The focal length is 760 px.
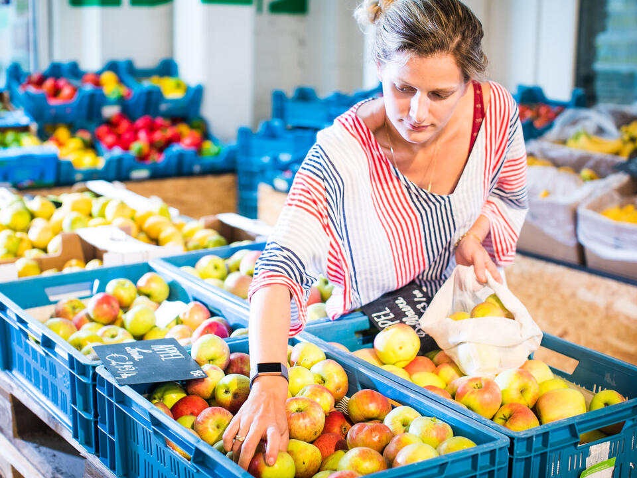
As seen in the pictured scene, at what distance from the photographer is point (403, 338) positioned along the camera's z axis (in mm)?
1811

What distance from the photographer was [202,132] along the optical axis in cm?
572

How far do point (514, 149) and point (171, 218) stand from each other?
166 centimetres

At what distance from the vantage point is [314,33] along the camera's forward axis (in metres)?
6.86

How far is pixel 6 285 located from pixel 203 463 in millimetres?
1188

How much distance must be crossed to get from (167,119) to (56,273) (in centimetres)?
349

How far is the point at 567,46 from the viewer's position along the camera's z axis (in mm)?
5236

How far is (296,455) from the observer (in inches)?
54.2

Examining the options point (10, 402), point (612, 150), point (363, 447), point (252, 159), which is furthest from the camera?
point (252, 159)

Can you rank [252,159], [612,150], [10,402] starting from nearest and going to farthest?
[10,402] < [612,150] < [252,159]

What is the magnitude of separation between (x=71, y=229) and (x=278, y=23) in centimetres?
430

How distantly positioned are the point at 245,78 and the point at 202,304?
4072mm

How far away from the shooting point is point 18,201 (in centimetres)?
307

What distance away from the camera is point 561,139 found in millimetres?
4339

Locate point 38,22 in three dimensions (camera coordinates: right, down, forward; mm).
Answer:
(-2222, -1717, 5967)

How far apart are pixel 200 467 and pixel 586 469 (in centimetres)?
75

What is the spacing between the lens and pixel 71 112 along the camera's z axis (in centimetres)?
521

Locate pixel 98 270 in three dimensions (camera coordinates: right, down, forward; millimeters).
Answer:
(-702, 100, 2403)

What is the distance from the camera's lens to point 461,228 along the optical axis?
197 centimetres

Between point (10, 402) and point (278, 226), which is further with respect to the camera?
point (10, 402)

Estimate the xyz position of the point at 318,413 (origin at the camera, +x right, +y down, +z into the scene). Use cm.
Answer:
(0, 34, 148)

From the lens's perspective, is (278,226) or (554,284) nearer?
(278,226)
